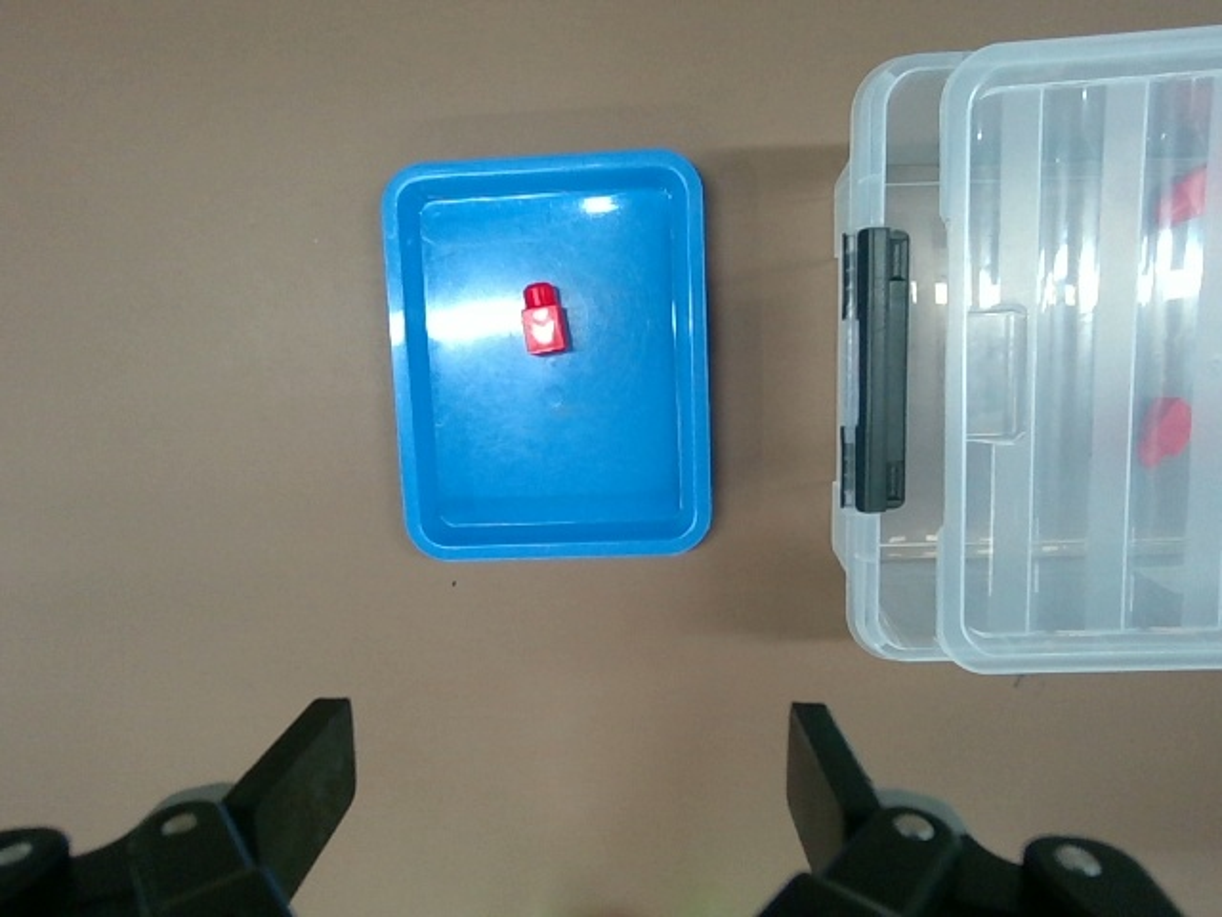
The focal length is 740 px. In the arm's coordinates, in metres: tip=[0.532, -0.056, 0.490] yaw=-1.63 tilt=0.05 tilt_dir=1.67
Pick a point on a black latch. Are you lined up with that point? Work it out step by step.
Black latch: at (883, 375)
Spot straight below the gripper: (631, 483)
Error right in the picture: about 0.165 m
Error up in the picture: about 0.088 m
Picture right, in the arm's axes = (cos(yaw), sin(yaw)) = (cos(-1.63), sin(-1.63)) = (-0.059, -0.998)
Picture up, in the arm's axes = (-sin(yaw), cos(yaw)) = (0.998, -0.059)
Move = error right * picture right + error up * picture up = 0.165 * (-0.059, -0.998) + 0.088 * (0.998, -0.059) = (0.078, -0.170) m
Goal = tip + move = (0.532, -0.056) + (0.078, -0.170) = (0.610, -0.226) m
Length of the move = sqrt(0.078^2 + (-0.170)^2) = 0.187 m
Lined up (within 0.02 m)? 0.187 >= 0.02, so no
